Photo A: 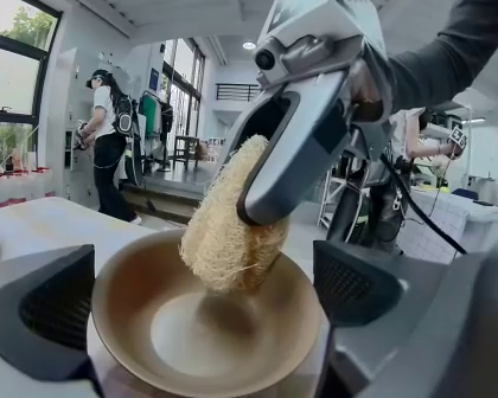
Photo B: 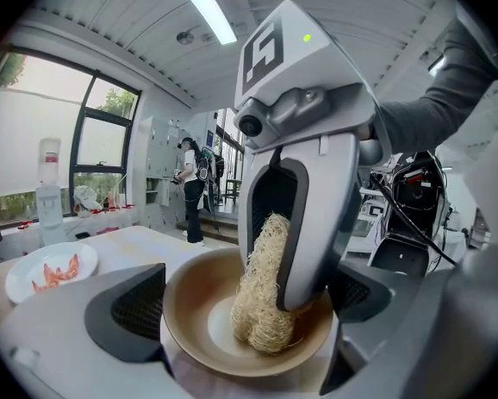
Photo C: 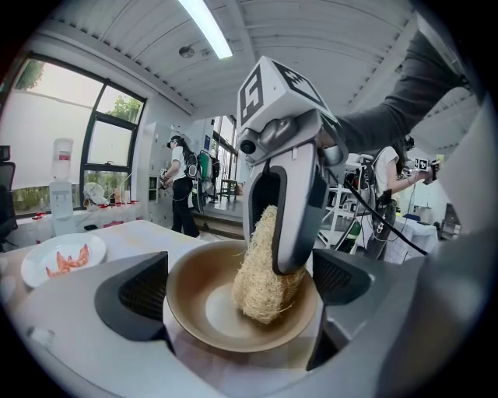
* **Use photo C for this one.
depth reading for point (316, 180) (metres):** 0.10
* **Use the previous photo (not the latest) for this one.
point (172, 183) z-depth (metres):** 2.06
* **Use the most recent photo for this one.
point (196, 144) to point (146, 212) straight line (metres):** 2.11
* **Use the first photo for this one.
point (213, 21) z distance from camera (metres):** 1.73
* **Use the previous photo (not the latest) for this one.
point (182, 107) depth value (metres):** 2.41
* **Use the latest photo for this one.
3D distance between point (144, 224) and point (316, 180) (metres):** 0.37
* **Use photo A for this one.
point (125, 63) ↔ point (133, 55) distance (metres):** 0.29
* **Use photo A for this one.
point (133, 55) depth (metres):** 2.03
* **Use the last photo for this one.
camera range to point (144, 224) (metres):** 0.24
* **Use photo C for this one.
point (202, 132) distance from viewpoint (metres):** 3.24
